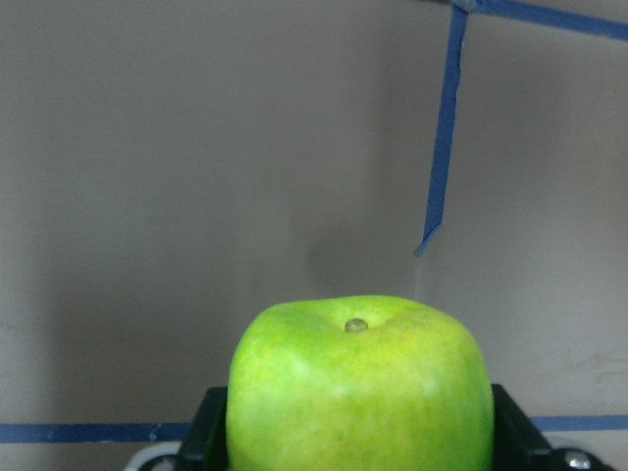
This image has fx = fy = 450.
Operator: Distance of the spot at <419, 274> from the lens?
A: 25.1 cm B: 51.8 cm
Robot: A
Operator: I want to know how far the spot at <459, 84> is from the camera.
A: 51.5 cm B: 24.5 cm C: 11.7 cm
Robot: B
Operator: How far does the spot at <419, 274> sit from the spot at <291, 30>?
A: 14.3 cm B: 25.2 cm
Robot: A
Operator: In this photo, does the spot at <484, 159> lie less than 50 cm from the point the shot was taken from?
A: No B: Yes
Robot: B
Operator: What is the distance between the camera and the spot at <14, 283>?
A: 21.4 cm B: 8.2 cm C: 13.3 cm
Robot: A
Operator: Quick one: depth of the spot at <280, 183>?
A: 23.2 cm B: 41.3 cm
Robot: A
